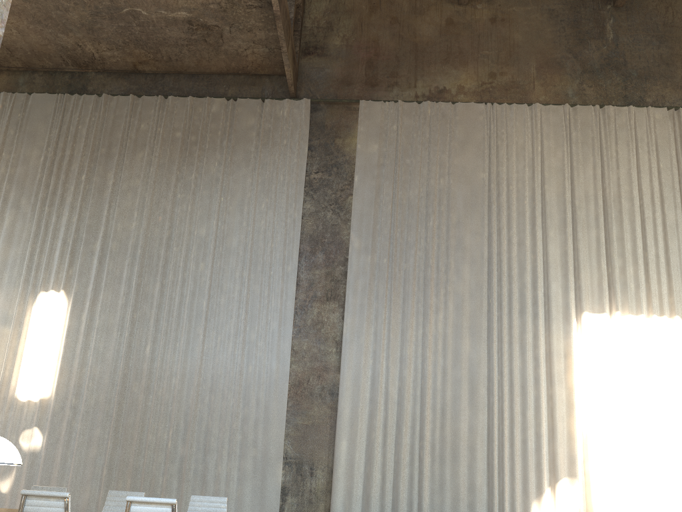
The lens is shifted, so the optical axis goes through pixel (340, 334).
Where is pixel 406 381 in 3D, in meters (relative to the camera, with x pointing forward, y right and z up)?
(10.07, 1.13, -0.79)

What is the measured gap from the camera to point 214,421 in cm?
1007

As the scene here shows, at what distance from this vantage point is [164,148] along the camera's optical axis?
455 inches

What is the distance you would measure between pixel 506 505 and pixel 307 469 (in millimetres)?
3329

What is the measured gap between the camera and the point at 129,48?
11.6 metres

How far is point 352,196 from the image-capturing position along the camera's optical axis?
11287 millimetres

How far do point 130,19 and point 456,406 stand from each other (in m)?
9.21

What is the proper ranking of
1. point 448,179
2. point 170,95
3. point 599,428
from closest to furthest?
point 599,428, point 448,179, point 170,95

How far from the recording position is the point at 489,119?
1142 centimetres

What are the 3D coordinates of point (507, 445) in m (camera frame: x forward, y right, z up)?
(9.79, 2.78, -1.85)

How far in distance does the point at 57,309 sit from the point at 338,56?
24.7 feet

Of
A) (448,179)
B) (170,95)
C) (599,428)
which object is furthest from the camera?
(170,95)

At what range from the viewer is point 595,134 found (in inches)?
442

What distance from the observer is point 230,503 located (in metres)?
9.72

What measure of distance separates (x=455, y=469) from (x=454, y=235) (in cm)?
422

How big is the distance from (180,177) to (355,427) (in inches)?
233

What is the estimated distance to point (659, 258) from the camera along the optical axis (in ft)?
34.5

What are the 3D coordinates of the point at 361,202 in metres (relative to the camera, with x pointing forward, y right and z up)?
(11.06, 0.38, 2.51)

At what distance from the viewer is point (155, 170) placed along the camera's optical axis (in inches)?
447

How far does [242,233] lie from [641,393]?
7611mm

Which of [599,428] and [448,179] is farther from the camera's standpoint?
[448,179]

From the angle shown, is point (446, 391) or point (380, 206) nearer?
point (446, 391)

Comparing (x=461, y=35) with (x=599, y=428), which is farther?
(x=461, y=35)
